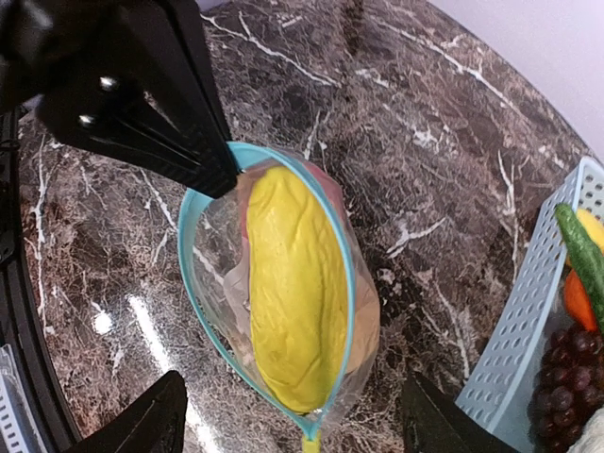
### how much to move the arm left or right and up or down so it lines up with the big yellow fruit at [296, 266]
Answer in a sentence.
Pointing the fingers straight at the big yellow fruit at [296, 266] calls for a shift of 0.001 m to the right and 0.021 m up.

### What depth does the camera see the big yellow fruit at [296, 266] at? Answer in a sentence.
The big yellow fruit at [296, 266] appears at a camera distance of 0.122 m.

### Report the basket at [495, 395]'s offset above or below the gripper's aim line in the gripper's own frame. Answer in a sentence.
For the arm to point straight at the basket at [495, 395], its up/down shift in gripper coordinates is 0.088 m down.

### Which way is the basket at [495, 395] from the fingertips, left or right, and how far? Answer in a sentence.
For the fingers to line up with the basket at [495, 395], the hand should shift 0.137 m to the right.

